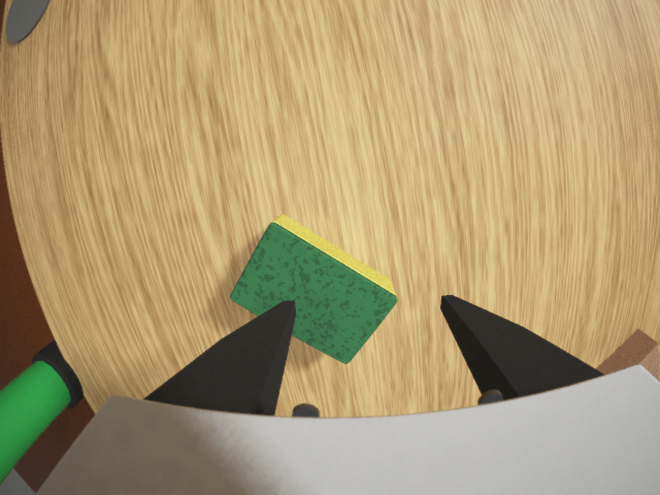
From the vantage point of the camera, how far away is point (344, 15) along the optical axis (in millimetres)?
196

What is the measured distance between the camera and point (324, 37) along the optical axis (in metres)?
0.202

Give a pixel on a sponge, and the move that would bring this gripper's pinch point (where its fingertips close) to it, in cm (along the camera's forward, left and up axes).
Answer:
[318,288], offset (9.0, 2.3, -0.5)

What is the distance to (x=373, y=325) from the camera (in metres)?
0.219

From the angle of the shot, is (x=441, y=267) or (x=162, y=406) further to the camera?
(x=441, y=267)

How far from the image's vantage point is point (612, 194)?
21.7cm

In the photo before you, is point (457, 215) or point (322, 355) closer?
point (457, 215)

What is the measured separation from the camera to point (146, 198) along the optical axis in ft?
0.789

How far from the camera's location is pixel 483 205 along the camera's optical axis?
0.229m

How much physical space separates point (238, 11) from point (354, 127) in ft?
0.435

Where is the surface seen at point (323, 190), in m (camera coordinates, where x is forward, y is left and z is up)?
(0.233, 0.005, 0.042)

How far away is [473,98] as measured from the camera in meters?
0.207

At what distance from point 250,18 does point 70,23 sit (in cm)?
20.9

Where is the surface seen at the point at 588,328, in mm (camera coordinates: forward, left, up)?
(254, -269, -84)

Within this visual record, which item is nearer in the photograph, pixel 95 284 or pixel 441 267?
pixel 441 267

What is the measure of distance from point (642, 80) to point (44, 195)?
627mm

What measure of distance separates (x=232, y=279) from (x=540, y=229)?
10.27 inches

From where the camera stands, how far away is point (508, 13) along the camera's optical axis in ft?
0.604
